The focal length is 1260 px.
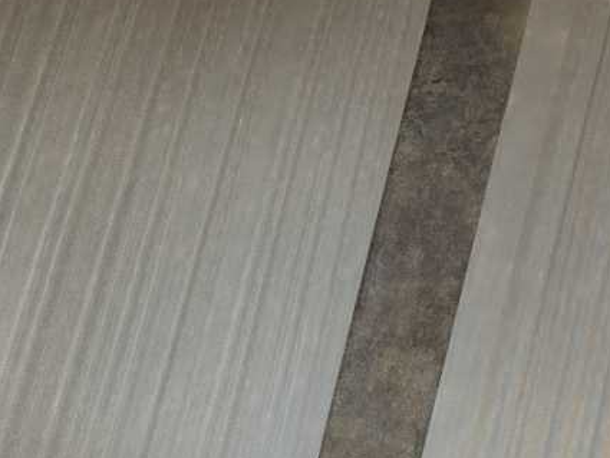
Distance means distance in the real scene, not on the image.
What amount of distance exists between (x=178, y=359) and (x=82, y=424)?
41.4 inches

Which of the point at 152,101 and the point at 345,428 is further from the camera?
the point at 152,101

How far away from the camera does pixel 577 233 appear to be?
11073 millimetres

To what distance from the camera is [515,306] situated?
11.0 meters

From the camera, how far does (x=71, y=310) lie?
39.7 feet

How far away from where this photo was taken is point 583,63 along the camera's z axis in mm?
11731

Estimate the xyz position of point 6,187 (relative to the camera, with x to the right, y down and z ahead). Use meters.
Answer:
(-2.89, -0.37, 12.83)

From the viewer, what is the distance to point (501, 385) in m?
10.7

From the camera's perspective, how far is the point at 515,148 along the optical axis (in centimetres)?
1158

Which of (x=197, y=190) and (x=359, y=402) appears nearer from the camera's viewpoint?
(x=359, y=402)

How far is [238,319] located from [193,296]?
0.55 meters

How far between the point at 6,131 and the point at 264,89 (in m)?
2.66

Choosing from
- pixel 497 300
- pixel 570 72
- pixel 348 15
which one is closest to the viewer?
pixel 497 300

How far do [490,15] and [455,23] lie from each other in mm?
336

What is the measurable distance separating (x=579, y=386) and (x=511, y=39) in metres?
3.58

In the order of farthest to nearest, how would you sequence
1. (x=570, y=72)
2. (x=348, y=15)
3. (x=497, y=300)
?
(x=348, y=15), (x=570, y=72), (x=497, y=300)

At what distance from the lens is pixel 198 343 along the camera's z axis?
1163 centimetres

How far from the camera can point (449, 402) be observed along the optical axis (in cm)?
1072

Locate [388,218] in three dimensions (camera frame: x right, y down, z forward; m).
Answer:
(0.77, -0.09, 11.81)

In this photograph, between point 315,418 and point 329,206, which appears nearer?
point 315,418

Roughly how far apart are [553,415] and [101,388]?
414 cm

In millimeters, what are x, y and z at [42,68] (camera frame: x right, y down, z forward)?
(-2597, -1553, 13325)

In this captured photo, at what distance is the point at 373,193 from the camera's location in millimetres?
11798
